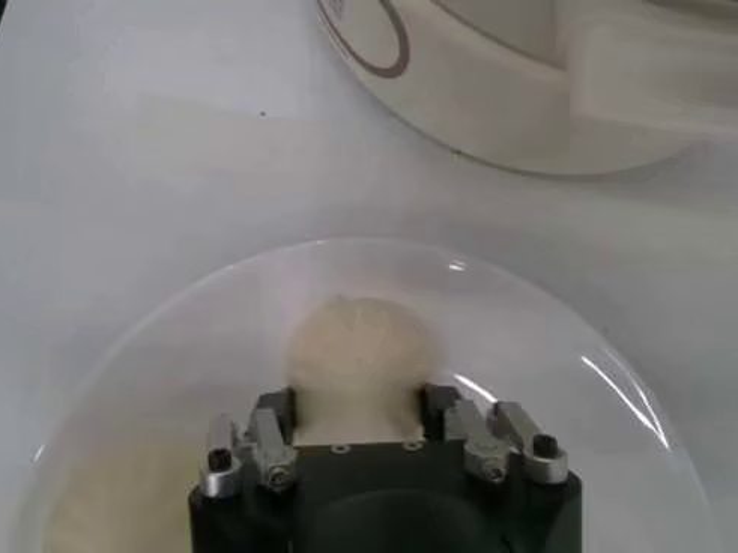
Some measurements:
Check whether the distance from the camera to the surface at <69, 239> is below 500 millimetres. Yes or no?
yes
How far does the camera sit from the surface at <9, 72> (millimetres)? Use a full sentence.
In camera coordinates, the surface at <9, 72> has a depth of 256 millimetres.
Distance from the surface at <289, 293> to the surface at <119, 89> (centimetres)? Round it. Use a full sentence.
The actual distance between the surface at <119, 89> and the surface at <289, 293> is close to 15 centimetres.
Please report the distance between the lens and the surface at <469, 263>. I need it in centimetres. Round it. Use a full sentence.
Measured from the camera, the surface at <469, 263> is 25 centimetres away.
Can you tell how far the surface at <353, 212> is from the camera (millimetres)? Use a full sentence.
The estimated depth of the surface at <353, 212> from the camera is 271 millimetres.
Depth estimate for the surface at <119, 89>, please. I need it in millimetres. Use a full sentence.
In camera coordinates, the surface at <119, 89> has a depth of 264 millimetres.
